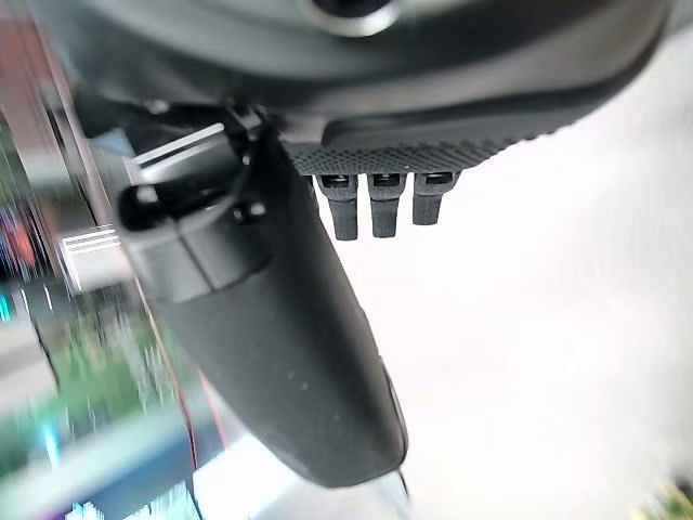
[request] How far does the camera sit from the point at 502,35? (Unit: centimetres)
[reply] That's 4.3 cm.
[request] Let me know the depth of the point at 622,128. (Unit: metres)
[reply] 0.500 m from the camera.
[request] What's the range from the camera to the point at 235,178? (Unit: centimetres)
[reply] The point at 235,178 sits about 5.5 cm away.
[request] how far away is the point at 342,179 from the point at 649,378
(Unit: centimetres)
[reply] Estimated: 73.2 cm.
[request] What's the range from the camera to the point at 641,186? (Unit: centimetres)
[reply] It's about 50.5 cm away.
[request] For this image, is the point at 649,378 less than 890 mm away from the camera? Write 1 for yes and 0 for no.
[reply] 1
